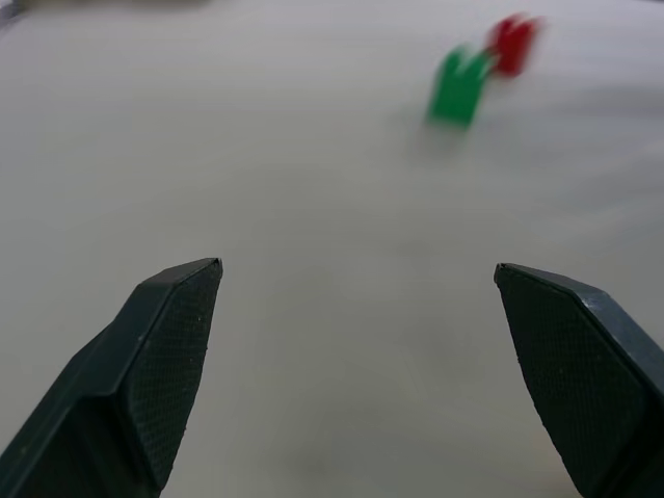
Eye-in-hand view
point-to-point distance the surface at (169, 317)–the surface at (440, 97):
26.3 cm
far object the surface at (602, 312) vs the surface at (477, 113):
the surface at (477, 113)
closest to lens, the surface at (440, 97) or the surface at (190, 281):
the surface at (190, 281)
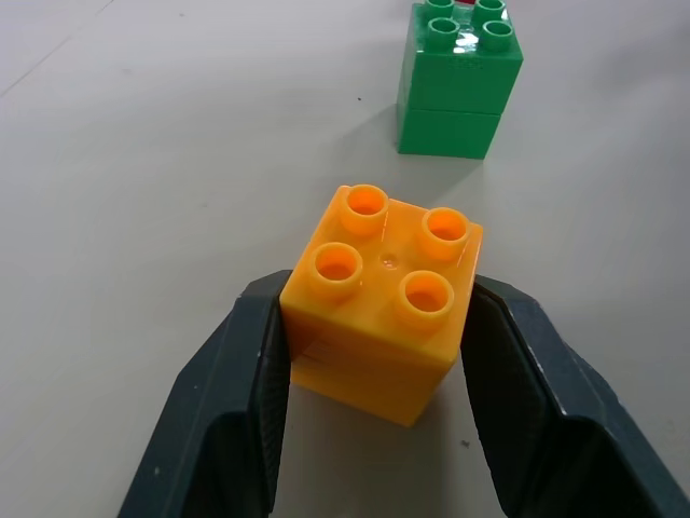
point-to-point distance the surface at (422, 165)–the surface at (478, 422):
9.6 cm
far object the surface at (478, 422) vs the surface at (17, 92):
the surface at (17, 92)
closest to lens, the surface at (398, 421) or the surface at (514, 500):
the surface at (514, 500)
